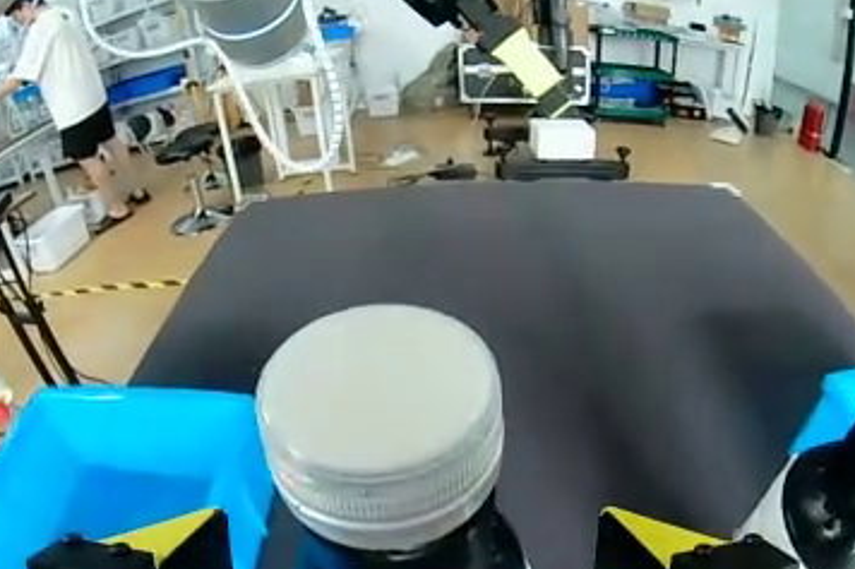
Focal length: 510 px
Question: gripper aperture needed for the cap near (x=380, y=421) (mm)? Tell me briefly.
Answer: The cap near (x=380, y=421) measures 37 mm across.

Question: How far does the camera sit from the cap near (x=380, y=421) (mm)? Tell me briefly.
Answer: The depth of the cap near (x=380, y=421) is 73 mm.

